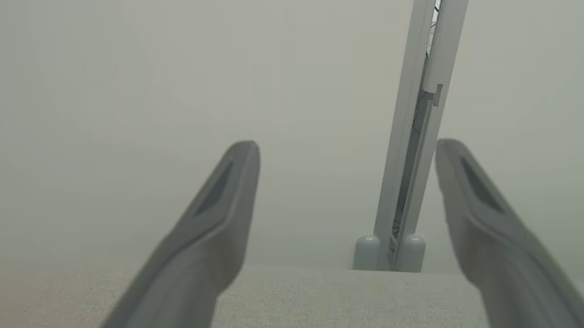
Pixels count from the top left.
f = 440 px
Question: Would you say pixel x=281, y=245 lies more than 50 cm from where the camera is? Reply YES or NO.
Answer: YES

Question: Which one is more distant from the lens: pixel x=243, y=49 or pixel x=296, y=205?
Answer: pixel x=296, y=205

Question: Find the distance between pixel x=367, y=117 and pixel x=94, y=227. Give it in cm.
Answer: 45.6 cm

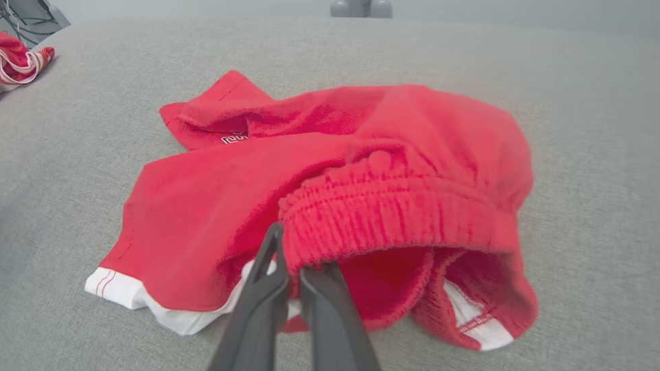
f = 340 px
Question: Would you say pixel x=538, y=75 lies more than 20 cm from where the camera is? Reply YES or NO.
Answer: YES

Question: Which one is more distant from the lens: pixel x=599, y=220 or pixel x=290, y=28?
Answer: pixel x=290, y=28

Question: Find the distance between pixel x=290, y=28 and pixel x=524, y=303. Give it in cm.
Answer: 36.1 cm

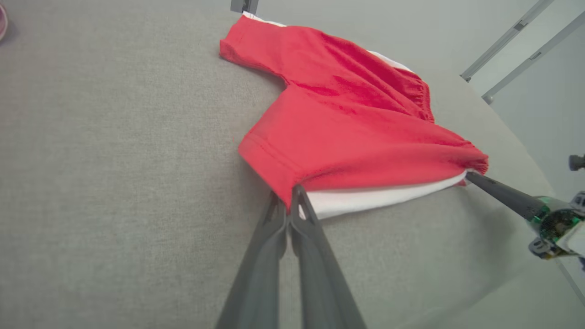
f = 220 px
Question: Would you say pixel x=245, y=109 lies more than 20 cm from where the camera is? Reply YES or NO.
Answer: YES

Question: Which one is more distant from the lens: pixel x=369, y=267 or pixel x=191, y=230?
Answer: pixel x=369, y=267

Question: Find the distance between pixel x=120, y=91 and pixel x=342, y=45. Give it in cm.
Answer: 27.7 cm

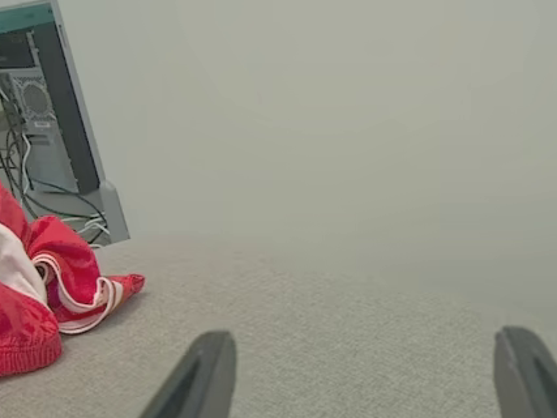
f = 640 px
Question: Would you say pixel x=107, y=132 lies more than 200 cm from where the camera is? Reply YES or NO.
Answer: NO

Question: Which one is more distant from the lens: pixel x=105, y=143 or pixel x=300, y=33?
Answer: pixel x=105, y=143

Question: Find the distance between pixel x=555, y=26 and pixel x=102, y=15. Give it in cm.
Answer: 69.8 cm

